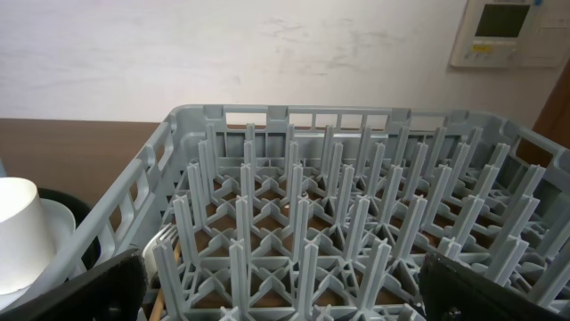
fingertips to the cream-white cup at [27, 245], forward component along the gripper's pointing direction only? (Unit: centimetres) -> 12.3 cm more.
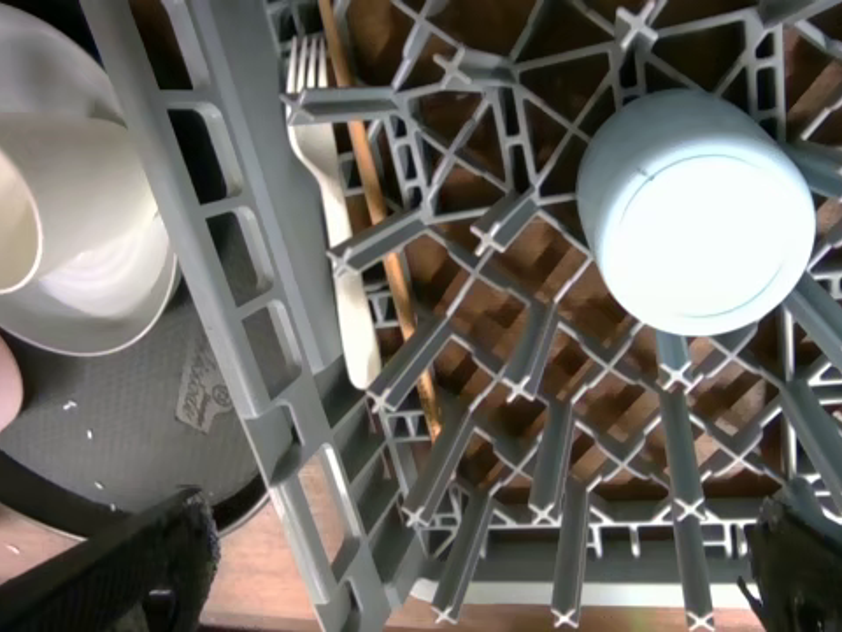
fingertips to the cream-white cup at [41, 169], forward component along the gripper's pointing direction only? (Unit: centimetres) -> 16.0 cm more.
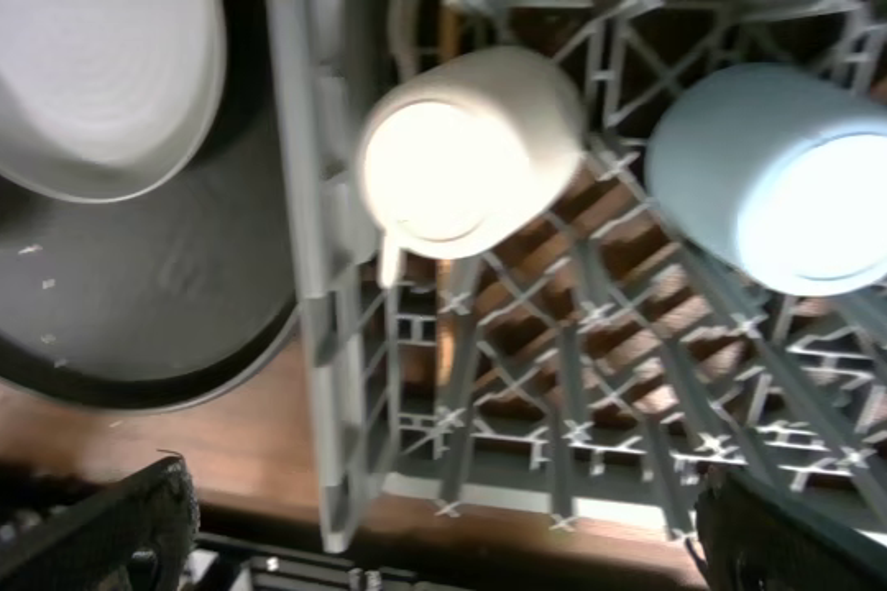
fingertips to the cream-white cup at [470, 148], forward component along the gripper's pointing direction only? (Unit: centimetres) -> 9.4 cm more.
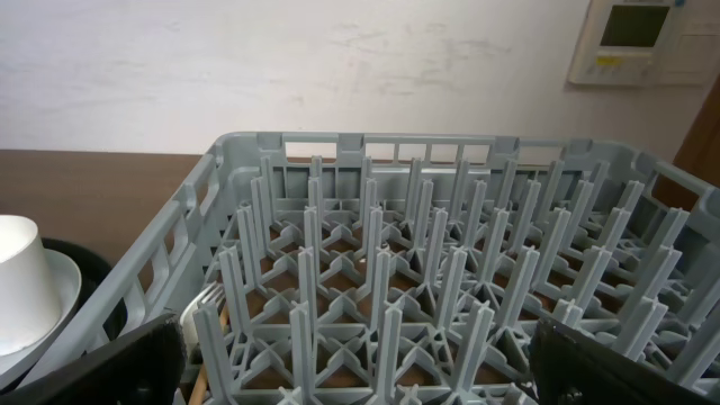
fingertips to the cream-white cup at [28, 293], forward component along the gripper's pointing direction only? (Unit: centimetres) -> 12.2 cm more.
